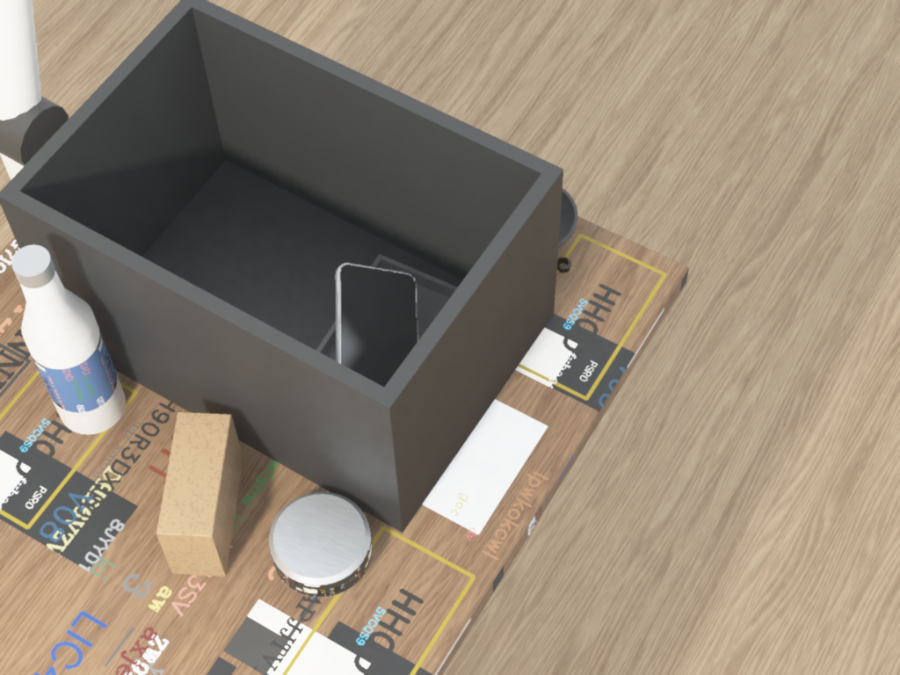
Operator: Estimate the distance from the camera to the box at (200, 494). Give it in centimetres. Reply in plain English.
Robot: Looks like 131 cm.
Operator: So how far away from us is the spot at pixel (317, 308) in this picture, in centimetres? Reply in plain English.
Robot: Roughly 150 cm.
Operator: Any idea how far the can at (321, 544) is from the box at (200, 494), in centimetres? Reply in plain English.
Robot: roughly 11 cm
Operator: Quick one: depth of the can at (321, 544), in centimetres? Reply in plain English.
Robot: About 134 cm from the camera.
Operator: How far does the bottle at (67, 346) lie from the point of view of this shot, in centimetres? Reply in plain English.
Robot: About 132 cm.
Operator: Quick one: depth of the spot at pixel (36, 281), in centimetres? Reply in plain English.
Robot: It's 126 cm away.
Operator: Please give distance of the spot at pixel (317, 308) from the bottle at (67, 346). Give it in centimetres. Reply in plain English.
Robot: It's about 27 cm.
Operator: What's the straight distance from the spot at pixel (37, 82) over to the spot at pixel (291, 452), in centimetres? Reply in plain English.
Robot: About 38 cm, straight-line.
